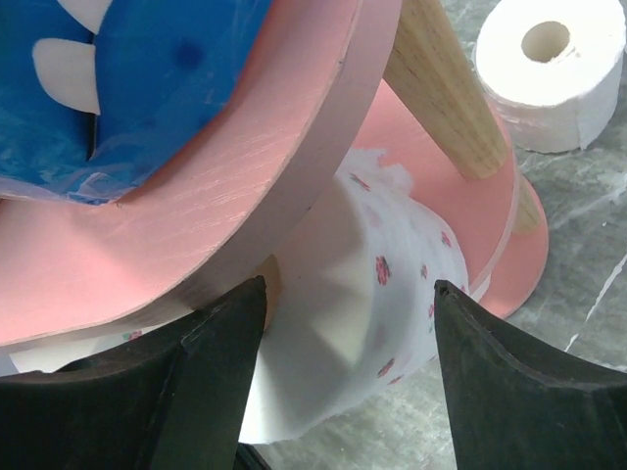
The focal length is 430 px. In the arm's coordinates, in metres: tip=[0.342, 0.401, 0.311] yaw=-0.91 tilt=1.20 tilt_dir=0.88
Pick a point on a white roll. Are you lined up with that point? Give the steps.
White roll: at (550, 41)
Spot straight below the gripper: (346, 286)
Error right in the image ≈ 0.067 m
Error up in the image ≈ 0.220 m
Image right, in the arm's axes = (cos(yaw), sin(yaw)) = (cos(-0.91), sin(-0.91)) = (0.614, -0.790)
Image up, in the arm's axes = (-sin(yaw), cos(yaw)) = (0.790, 0.614)
Move = error right · image right + error up · image up = 0.067 · (0.614, -0.790) + 0.220 · (0.790, 0.614) = (0.215, 0.082) m
Goal = tip + move = (0.342, 0.401) + (0.215, 0.082) = (0.557, 0.483) m
Length of the move = √(0.215² + 0.082²) = 0.230 m
Lined up (within 0.02 m)? 0.230 ≥ 0.02, so no
